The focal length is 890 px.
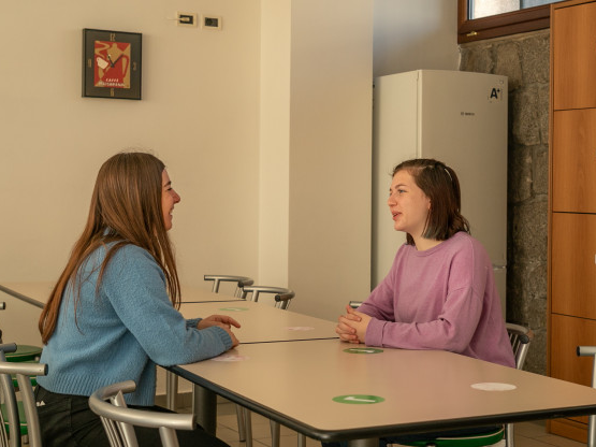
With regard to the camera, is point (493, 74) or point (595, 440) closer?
point (595, 440)

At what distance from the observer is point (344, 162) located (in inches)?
193

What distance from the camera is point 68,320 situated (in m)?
2.21

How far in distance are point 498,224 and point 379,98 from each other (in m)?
0.97

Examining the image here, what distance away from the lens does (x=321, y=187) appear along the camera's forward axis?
4.86 metres

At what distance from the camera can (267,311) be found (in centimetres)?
323

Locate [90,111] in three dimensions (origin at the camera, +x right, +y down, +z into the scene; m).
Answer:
(-1.09, -0.59, 4.66)

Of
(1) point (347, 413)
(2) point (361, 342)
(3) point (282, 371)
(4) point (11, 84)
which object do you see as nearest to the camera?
(1) point (347, 413)

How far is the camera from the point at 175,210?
16.2 feet

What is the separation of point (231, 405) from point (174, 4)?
7.29 feet

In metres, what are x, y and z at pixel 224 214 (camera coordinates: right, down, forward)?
(-0.41, -0.05, 5.04)

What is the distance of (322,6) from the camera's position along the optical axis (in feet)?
15.8

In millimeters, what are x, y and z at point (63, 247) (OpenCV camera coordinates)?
(-1214, 125, 4616)

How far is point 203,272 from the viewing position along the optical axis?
4996mm

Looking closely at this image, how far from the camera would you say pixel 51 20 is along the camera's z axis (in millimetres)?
4557

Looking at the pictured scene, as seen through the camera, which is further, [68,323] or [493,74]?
[493,74]

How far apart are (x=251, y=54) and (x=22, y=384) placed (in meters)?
3.31

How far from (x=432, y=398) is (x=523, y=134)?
3.40m

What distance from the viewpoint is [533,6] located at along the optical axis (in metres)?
4.91

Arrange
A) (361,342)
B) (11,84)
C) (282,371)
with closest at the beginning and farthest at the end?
1. (282,371)
2. (361,342)
3. (11,84)

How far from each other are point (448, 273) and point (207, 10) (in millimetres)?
2945

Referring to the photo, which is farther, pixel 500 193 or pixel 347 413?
pixel 500 193

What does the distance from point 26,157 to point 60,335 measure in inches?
98.2
